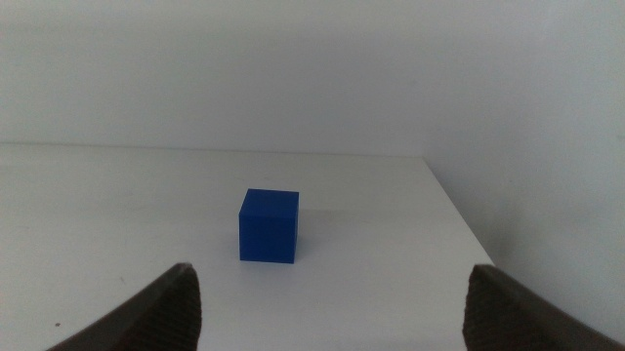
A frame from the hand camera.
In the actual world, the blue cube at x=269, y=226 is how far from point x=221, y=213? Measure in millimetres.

roughly 112 mm

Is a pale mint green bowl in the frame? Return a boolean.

false

